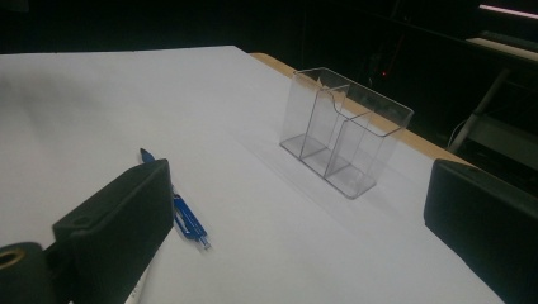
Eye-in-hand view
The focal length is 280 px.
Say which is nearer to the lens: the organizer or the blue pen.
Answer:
the blue pen
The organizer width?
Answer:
13.0 centimetres
